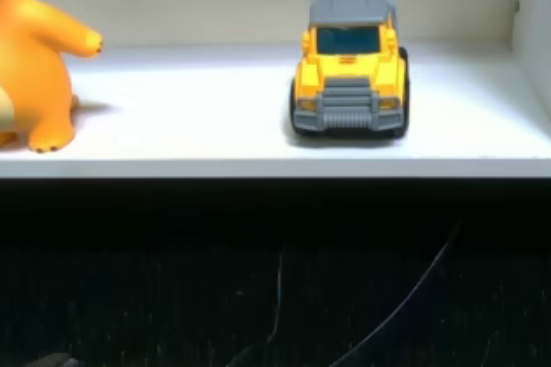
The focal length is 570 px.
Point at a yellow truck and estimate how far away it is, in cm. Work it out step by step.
Pixel: (350, 67)
Opposite edges: (302, 53), (405, 59)
Size in the image = sqrt((405 - 302)^2 + (59 - 53)^2) = 103 px
Physical size: about 5.3 cm
Distance = focal length * physical size / size in the image = 570 * 5.3 / 103 = 29.3 cm
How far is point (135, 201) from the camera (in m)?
0.451
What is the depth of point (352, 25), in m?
0.275
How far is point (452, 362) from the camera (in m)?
0.295
